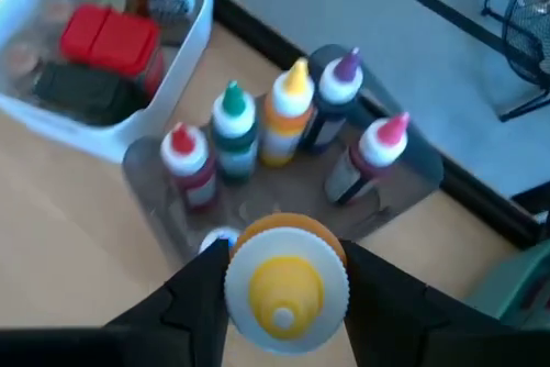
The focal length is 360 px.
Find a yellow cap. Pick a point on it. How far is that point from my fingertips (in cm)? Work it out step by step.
Where the fingertips would meet: pixel (287, 256), depth: about 10.9 cm
Yellow cap: pixel (288, 291), depth: about 7.3 cm
Ahead = object depth - fingertip depth = 7.3 - 10.9 = -3.6 cm
Right of the fingertips: about -0.3 cm
Down from the fingertips: about 0.1 cm
Distance = sqrt(ahead^2 + right^2 + down^2) = sqrt((-3.6)^2 + (-0.3)^2 + 0.1^2) = 3.6 cm
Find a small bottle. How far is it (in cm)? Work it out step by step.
Position in the image: (366, 160)
Edges: (352, 143), (386, 172)
Size in the image = sqrt((386 - 352)^2 + (172 - 143)^2) = 45 px
Real size: about 3.1 cm
Distance from the camera = focal length * real size / size in the image = 360 * 3.1 / 45 = 24.8 cm
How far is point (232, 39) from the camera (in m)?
0.37
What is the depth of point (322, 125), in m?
0.28
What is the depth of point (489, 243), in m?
0.32
